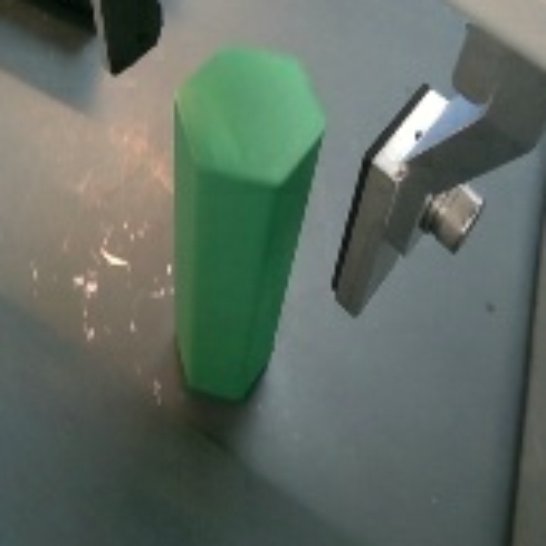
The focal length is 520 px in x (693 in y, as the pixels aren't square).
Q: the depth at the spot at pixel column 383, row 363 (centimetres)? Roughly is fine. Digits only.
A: 23
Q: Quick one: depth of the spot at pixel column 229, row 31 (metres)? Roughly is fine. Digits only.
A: 0.31
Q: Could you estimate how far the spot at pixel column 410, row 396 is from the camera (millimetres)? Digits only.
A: 225
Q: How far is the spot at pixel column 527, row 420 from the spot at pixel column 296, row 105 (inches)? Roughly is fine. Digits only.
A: 6
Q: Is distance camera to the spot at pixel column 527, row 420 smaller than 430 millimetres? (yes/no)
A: Yes
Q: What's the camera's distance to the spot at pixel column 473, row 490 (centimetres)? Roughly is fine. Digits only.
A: 21
